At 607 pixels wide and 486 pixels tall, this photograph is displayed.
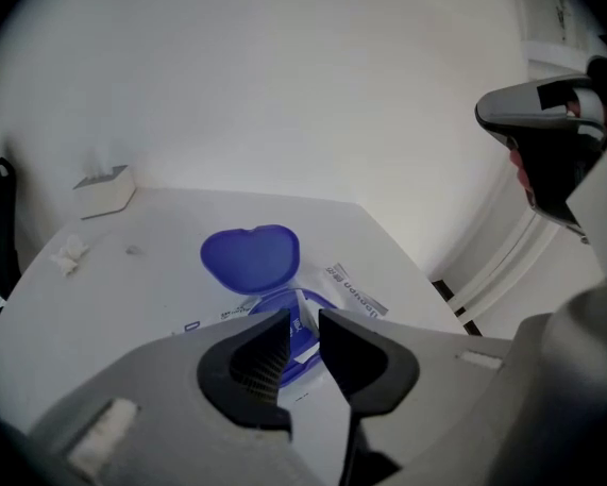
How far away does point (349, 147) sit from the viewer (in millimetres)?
369

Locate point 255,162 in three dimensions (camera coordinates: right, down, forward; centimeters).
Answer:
(-11.5, -19.4, 34.8)

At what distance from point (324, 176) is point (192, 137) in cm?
34.0

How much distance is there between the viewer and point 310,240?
11.36 inches

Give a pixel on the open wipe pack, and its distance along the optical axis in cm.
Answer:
(357, 291), 19.6 cm

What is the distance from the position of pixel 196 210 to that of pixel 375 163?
481 mm

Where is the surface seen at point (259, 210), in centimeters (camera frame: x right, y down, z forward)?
(-9.5, -7.2, 33.7)

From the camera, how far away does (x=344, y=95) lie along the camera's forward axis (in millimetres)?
279

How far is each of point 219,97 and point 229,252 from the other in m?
0.334

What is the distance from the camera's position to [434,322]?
18.8 cm

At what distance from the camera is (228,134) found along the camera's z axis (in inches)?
11.36

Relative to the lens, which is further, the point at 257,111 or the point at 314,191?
the point at 314,191

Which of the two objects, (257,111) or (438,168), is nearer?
(257,111)

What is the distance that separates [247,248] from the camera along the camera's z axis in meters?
0.160

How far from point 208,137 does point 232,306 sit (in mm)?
351

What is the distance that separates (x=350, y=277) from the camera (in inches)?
9.24

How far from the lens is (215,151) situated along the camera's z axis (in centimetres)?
30.5

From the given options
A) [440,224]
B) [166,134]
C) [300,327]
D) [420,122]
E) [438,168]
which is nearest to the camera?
[300,327]
